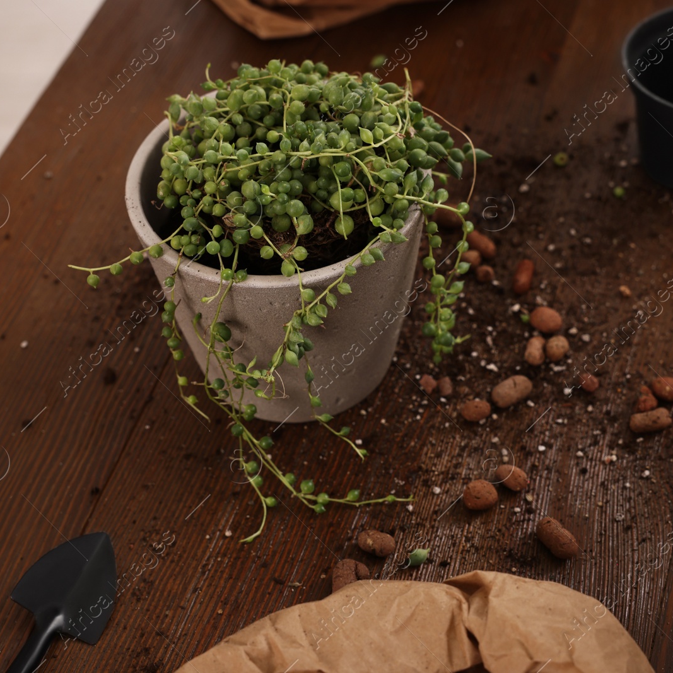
Operator: The gray concrete pot located at (276, 304): how wide?
A) 9.0 inches B) 5.1 inches C) 15.7 inches
Robot: B)
Operator: Judging by the image, how wide do you think the string of pearls plant located at (292, 206) is?
A) 9.1 inches B) 5.2 inches
Robot: B)
Operator: How far into the scene is the string of pearls plant located at (292, 206), counting from the camera?
A) 18.9 inches B) 52.0 inches C) 31.3 inches
Robot: A)
